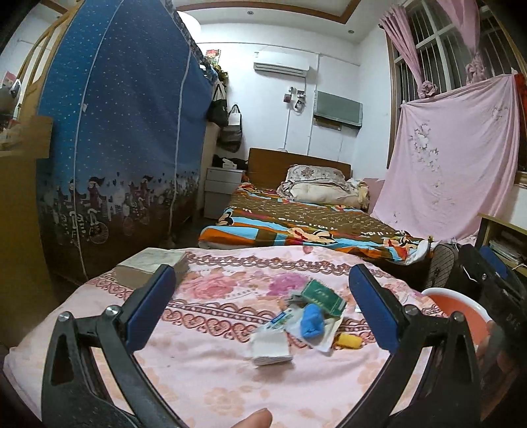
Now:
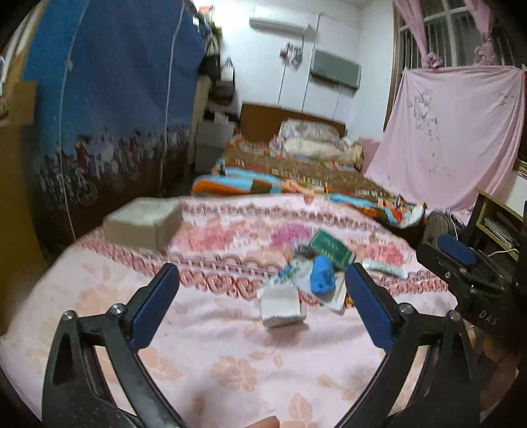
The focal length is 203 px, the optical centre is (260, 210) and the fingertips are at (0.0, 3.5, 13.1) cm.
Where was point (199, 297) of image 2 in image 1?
[199, 337]
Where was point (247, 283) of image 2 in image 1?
[243, 328]
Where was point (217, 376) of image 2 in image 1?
[209, 403]
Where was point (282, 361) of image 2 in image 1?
[268, 394]
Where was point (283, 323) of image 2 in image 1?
[271, 363]
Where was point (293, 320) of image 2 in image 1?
[281, 360]
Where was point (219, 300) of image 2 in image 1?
[216, 341]
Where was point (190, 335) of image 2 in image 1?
[189, 368]
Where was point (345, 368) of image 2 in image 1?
[327, 402]
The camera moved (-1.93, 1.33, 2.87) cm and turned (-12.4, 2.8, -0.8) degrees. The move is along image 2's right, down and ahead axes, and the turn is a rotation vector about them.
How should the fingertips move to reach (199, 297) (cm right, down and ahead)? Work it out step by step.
Match in image 1: (199, 337)
Lens distortion: too large to triangulate
Depth ≈ 17.5 cm
Right of the camera ≈ -5.8 cm
Down from the camera ≈ 8.3 cm
Offset = (right, down, depth) - fingertips = (-5.8, 8.3, 17.5) - (0.0, 3.5, 13.1) = (-5.8, 4.8, 4.4) cm
Is that point where the fingertips would close? no
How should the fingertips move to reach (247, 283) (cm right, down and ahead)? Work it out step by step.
Match in image 1: (243, 328)
Lens distortion: too large to triangulate
Depth ≈ 20.3 cm
Right of the camera ≈ -1.3 cm
Down from the camera ≈ 7.8 cm
Offset = (right, down, depth) - fingertips = (-1.3, 7.8, 20.3) - (0.0, 3.5, 13.1) = (-1.3, 4.3, 7.2) cm
Is that point where the fingertips would close? no
